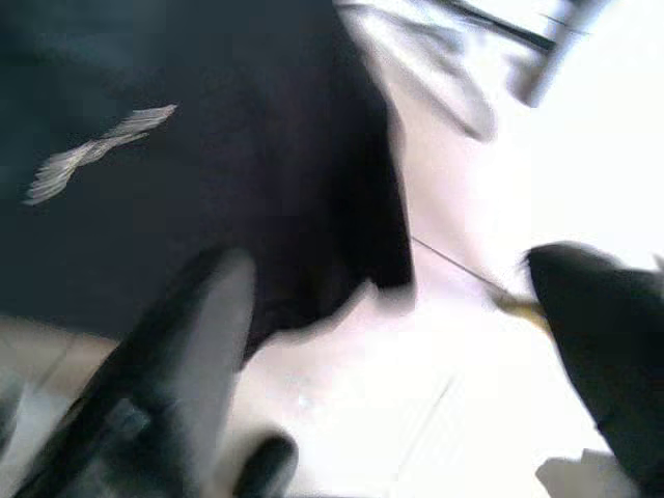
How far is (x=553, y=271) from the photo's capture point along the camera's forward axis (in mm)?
89

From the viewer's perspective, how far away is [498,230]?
74.2cm

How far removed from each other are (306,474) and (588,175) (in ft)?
2.39

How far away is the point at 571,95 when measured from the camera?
79.8 cm

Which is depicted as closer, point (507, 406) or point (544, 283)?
point (544, 283)

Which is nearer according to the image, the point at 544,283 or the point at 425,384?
the point at 544,283

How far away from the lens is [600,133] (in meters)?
0.79

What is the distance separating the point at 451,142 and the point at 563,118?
229mm

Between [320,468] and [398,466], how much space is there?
0.422 ft

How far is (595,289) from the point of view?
0.249ft

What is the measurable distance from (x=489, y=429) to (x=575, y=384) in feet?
2.26

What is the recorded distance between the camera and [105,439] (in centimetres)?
7.2

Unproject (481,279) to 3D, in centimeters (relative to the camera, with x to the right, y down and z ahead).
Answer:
(26.2, 6.1, 72.7)

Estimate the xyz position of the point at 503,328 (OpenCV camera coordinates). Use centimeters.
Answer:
(29.5, 14.3, 71.2)

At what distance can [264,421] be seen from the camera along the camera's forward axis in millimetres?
684

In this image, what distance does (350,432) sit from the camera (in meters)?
0.68

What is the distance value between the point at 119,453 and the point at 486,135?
80.9 centimetres

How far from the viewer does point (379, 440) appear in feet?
2.23

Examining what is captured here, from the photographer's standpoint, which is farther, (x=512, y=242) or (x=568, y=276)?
(x=512, y=242)

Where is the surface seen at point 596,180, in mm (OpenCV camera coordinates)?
(491, -121, 769)

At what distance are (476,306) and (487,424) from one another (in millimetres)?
194
